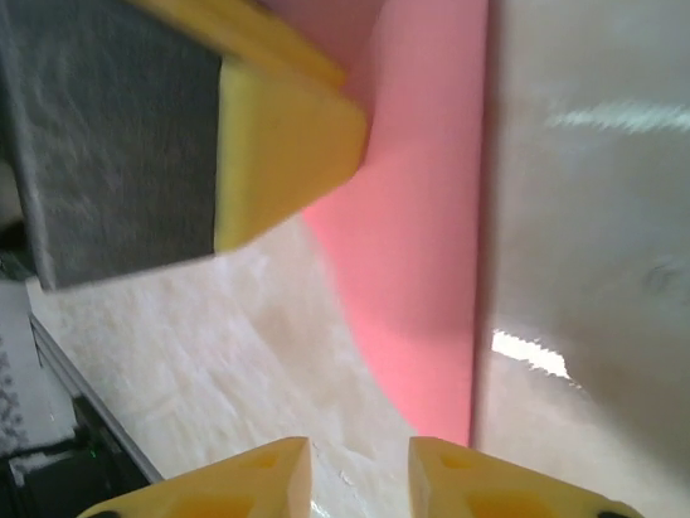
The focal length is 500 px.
### Less than 90mm from the camera: is that where pixel (149, 175) is? True or false?
True

### Depth reading at pixel (679, 161)?
About 76mm

### Compare pixel (43, 403) with pixel (457, 109): which one is closer to the camera?
Pixel (457, 109)

